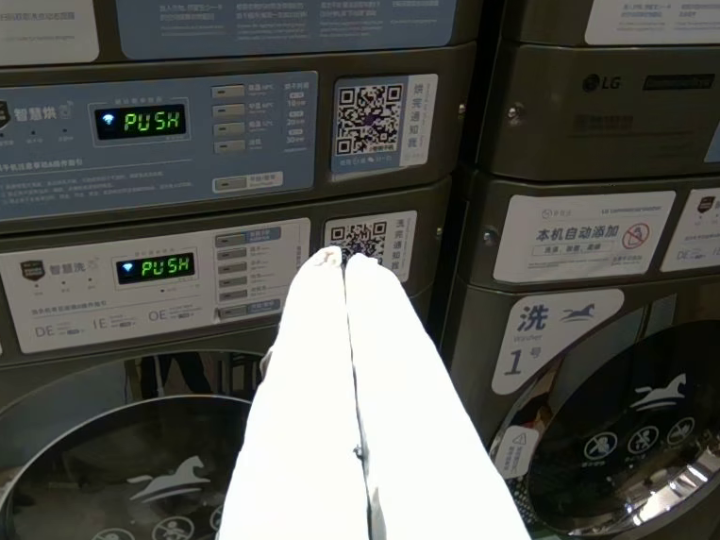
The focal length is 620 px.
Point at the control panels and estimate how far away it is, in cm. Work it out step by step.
Position in the image: (134, 147)
Opposite edges: (134, 80), (141, 207)
Apparent size = √((141 - 134)² + (207 - 80)²) = 127 px
Physical size ≈ 10.2 cm
Depth = focal length · physical size / apparent size = 620 · 10.2 / 127 = 49.8 cm
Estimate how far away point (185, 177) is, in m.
0.53
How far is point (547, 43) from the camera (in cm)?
56.5
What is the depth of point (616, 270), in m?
0.72
